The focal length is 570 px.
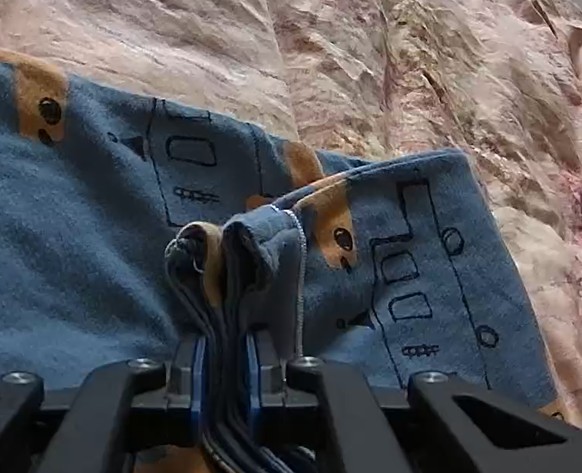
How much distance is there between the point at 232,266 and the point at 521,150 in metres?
0.275

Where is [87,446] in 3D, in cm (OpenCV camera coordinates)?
(-2.7, 2.9, 7.1)

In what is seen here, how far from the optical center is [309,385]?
10.3 cm

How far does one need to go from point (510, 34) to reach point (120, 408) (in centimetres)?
47.9

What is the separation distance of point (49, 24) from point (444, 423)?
0.196 meters

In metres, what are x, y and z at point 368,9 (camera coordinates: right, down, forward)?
(0.051, -0.142, 0.340)

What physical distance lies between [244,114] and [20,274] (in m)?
0.124

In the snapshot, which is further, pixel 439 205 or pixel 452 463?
pixel 439 205

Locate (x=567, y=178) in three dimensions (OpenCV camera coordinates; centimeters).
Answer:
(20.3, -3.9, 38.3)

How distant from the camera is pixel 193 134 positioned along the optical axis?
0.192m

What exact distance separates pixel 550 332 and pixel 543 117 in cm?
20.7

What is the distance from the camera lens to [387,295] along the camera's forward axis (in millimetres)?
204

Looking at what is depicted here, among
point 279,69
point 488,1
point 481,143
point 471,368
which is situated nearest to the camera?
point 471,368

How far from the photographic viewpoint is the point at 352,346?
18.8 cm

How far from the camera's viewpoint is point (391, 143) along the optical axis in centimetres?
29.0

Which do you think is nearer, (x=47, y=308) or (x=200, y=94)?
(x=47, y=308)

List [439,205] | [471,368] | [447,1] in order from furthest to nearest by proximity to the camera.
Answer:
[447,1] > [439,205] > [471,368]

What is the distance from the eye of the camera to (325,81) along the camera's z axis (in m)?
0.281

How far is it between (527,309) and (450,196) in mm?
56

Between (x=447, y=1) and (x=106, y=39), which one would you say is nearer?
(x=106, y=39)

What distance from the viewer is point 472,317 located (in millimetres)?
210

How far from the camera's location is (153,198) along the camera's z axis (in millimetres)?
172

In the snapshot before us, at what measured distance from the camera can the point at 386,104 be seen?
310mm
